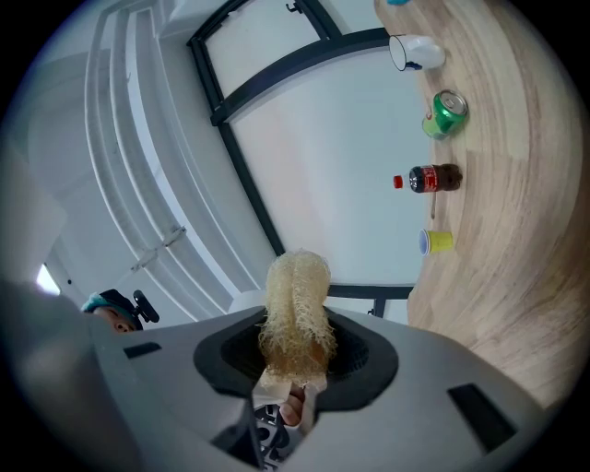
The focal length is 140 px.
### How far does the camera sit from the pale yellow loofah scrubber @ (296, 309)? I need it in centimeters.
Estimated at 8.5 centimeters.

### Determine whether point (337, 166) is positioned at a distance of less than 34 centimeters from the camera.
no

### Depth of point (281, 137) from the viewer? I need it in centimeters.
Somewhere near 74.1 centimeters.

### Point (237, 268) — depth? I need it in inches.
I'd say 44.2 inches.

